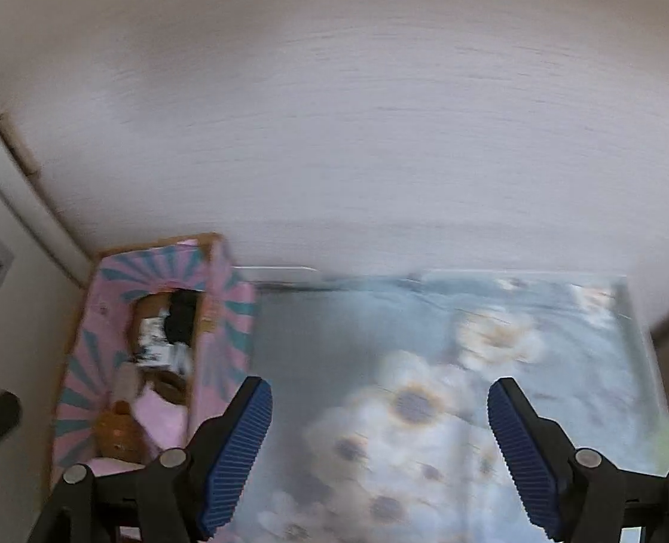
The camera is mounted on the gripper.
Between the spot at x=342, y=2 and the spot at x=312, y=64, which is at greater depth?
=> spot at x=312, y=64
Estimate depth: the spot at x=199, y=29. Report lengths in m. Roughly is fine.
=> 0.20
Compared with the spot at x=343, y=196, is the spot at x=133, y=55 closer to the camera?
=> Yes
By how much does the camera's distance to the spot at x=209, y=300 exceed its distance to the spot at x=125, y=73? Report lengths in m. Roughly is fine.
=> 0.12
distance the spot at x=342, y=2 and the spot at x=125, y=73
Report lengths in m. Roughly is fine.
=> 0.17
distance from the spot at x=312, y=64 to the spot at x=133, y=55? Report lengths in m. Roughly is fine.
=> 0.14
